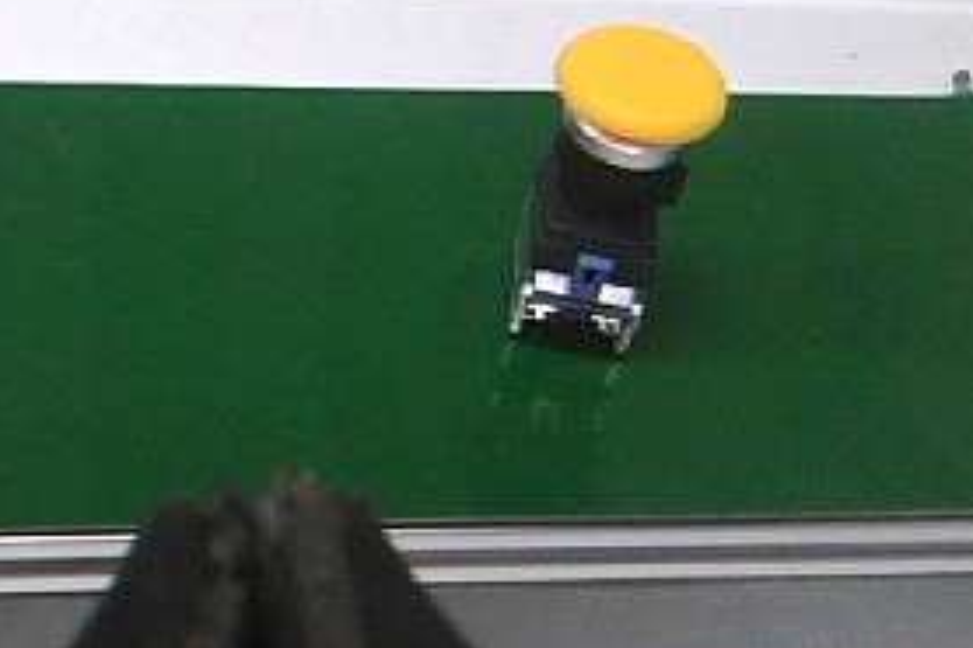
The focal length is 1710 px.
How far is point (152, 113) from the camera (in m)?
0.468
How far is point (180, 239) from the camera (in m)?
0.435
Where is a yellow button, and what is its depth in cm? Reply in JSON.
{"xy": [642, 85], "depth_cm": 38.7}
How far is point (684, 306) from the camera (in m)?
0.433
